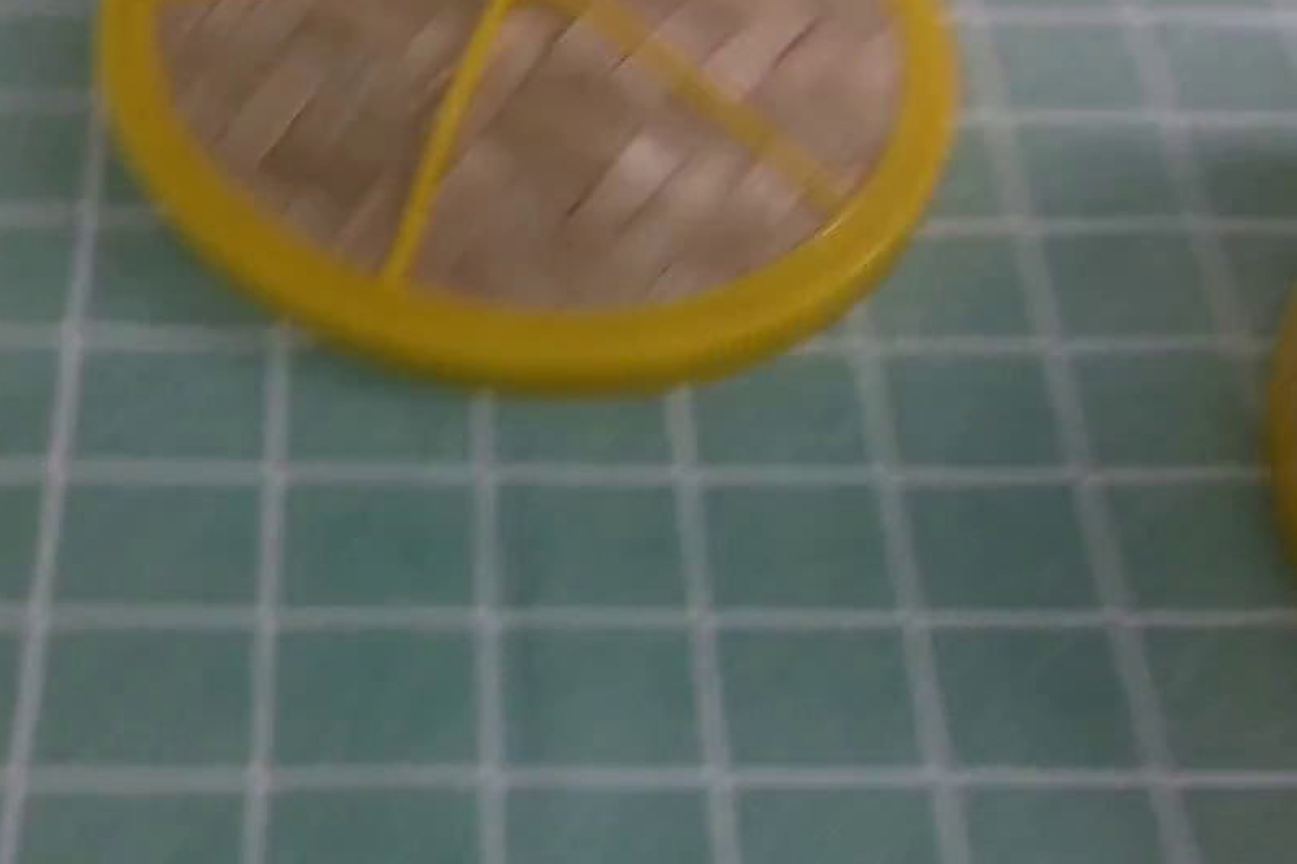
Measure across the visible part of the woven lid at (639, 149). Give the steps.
Physical span ≈ 17.3 cm
Edges: (207, 149), (882, 149)
Span in the image = 882 − 207 = 675 px
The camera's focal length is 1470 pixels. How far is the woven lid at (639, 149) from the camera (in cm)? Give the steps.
Distance from the camera = focal length × physical span / span in the image = 1470 × 17.3 / 675 = 37.7 cm
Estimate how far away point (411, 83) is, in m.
0.370
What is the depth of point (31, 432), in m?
0.355
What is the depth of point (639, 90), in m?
0.378
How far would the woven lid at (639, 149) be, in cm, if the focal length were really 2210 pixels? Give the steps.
Distance from the camera = focal length × physical span / span in the image = 2210 × 17.3 / 675 = 56.6 cm
